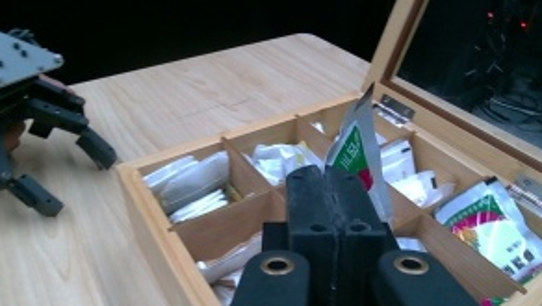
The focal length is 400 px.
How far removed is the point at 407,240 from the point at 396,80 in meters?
0.17

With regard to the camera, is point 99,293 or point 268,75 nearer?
point 99,293

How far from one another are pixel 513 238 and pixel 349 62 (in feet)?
1.36

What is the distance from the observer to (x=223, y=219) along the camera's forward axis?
0.841ft

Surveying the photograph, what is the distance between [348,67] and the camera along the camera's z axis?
60.2cm

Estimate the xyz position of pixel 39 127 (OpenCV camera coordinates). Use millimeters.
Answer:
(-219, -24, 392)

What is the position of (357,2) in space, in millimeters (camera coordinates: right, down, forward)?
(331, -573, 1552)

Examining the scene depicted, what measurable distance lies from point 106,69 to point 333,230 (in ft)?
3.48

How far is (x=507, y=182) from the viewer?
277 millimetres

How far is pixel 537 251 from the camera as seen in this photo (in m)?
0.25

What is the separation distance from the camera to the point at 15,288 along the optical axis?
291 mm

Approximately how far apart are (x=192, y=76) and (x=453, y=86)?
1.175 ft

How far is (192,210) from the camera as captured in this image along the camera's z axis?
27.9 centimetres

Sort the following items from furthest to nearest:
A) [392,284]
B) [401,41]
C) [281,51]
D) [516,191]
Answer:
[281,51], [401,41], [516,191], [392,284]

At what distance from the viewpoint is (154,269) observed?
287 mm

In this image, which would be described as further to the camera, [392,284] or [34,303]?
[34,303]

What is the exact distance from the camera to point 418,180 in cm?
32.0
